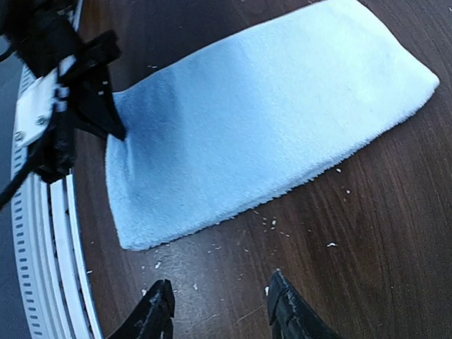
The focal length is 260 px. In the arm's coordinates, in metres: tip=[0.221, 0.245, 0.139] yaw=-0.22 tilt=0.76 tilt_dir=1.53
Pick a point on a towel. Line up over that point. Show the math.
Towel: at (232, 126)
Spot straight below the gripper: (247, 263)
Offset right in the image ≈ -0.008 m
Offset up in the image ≈ 0.123 m
Image right, in the arm's axes = (cos(yaw), sin(yaw)) = (cos(-0.22), sin(-0.22)) = (0.976, -0.218)
Image up, in the arm's axes = (-sin(yaw), cos(yaw)) = (0.218, 0.976)
Move = offset right · image right + offset up · image up = -0.008 · (0.976, -0.218) + 0.123 · (0.218, 0.976) = (0.019, 0.122) m
Goal = tip + move = (0.221, 0.245) + (0.019, 0.122) = (0.240, 0.367) m
Distance to move = √(0.019² + 0.122²) = 0.123 m
Lined up before moving (within 0.02 m)? 0.123 ≥ 0.02, so no
